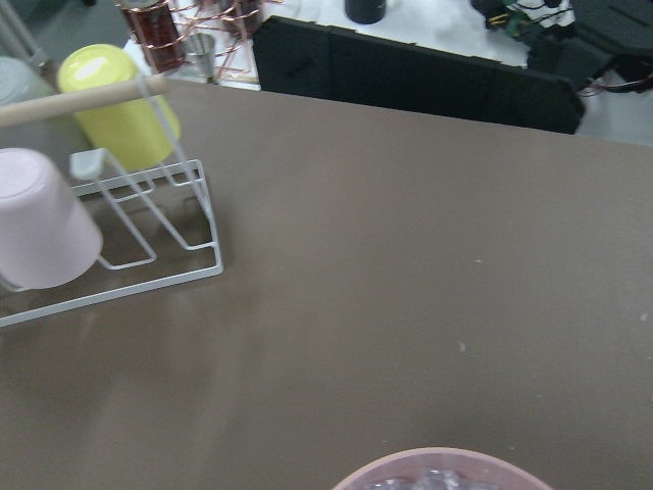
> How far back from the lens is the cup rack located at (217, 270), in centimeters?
44.0cm
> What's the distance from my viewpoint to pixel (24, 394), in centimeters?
39.5cm
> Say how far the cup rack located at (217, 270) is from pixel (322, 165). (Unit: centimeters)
15.8cm
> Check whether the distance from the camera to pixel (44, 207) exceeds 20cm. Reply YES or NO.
YES
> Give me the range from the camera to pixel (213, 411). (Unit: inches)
15.2in
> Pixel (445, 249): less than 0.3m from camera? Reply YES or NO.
NO
